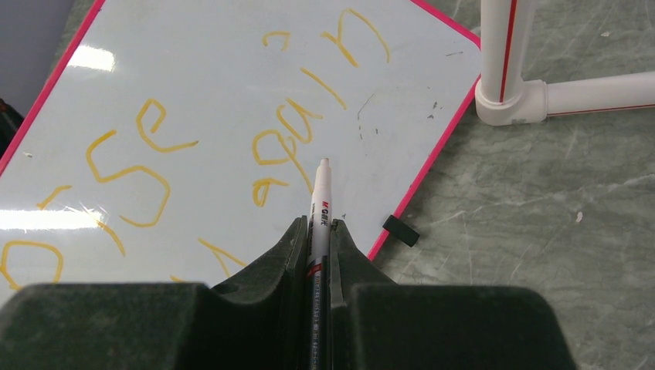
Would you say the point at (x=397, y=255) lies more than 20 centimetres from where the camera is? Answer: Yes.
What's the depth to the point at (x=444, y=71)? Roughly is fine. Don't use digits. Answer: Twenty-eight centimetres.
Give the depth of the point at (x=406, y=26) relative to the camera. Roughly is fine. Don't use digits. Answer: Twenty-seven centimetres.
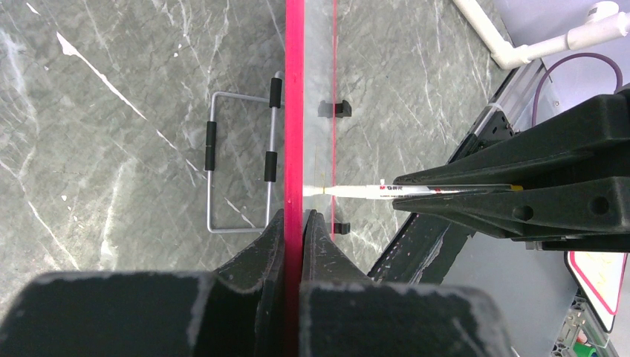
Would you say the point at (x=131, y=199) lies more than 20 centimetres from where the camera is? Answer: Yes.
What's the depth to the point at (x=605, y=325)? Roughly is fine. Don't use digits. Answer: Seventy-four centimetres.
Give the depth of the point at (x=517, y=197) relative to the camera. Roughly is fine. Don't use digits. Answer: Sixteen centimetres.
